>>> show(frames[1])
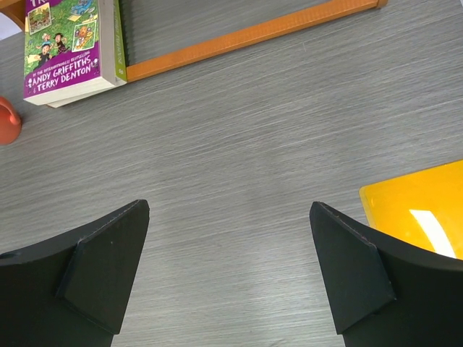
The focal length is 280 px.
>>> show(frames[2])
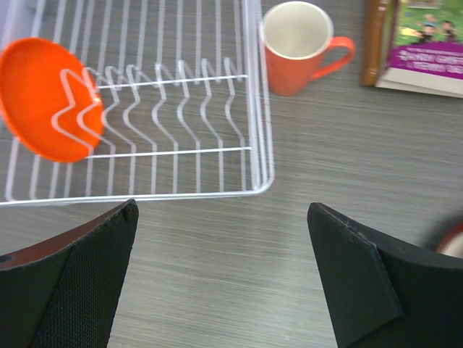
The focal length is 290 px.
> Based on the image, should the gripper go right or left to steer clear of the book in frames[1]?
right
